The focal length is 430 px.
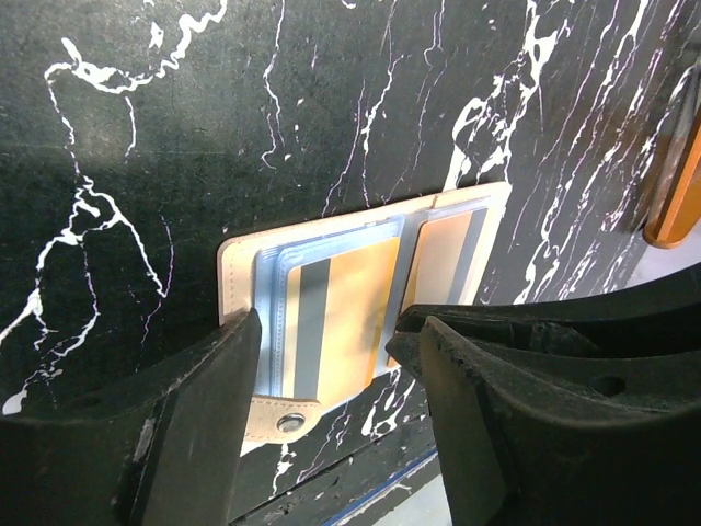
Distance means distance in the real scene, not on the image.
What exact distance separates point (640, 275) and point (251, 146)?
705 millimetres

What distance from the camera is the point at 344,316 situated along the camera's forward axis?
0.18m

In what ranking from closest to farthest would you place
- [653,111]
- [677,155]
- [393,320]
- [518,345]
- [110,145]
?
[110,145] → [518,345] → [393,320] → [653,111] → [677,155]

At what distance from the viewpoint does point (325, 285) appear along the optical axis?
0.542ft

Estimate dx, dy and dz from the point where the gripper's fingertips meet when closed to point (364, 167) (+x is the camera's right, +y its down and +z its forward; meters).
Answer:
(0.010, -0.055, 0.007)

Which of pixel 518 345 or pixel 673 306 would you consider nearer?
pixel 673 306

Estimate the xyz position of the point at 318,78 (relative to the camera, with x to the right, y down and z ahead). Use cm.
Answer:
(-0.7, -5.5, 12.6)

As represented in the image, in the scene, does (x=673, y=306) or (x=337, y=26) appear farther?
(x=673, y=306)

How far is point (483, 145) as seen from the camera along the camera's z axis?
0.20m

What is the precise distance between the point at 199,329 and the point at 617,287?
2.003 feet

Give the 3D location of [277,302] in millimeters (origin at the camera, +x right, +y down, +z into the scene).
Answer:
(-23, 13, 154)

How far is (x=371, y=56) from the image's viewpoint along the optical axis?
5.31 inches

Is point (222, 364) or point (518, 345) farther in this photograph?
point (518, 345)

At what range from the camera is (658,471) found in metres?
0.04

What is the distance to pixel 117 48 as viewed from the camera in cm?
9.1

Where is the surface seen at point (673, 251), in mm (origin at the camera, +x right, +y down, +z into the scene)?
(469, -21, 602)

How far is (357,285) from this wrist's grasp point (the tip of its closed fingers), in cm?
3.1

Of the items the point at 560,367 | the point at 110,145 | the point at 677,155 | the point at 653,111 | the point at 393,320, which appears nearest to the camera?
the point at 110,145

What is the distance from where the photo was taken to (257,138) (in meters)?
0.12

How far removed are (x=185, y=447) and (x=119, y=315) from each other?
0.184 ft

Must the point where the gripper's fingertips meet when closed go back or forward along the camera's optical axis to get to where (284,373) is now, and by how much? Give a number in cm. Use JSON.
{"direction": "forward", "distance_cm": 2.3}

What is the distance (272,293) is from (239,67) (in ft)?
0.24

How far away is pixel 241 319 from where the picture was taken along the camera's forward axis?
0.13m

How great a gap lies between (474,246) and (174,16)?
18.1cm

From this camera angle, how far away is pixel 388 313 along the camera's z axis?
20.3cm

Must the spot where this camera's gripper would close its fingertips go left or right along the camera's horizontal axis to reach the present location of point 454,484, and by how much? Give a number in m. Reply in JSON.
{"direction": "right", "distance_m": 0.028}

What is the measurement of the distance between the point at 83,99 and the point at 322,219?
0.08 m
